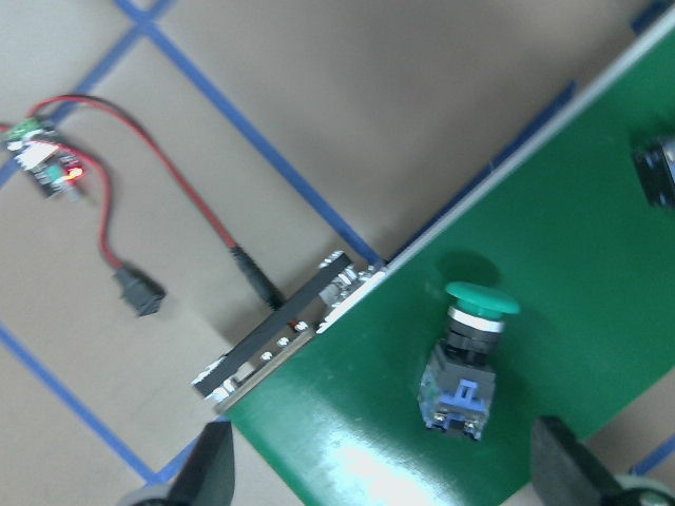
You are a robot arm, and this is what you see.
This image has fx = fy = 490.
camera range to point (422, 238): 29.0 cm.
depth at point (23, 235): 35.6 cm.
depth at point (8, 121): 34.9 cm.
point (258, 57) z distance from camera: 34.1 cm.
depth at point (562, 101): 33.8 cm.
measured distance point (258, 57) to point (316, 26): 4.5 cm.
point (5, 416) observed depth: 37.0 cm.
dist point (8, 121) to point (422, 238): 30.4 cm.
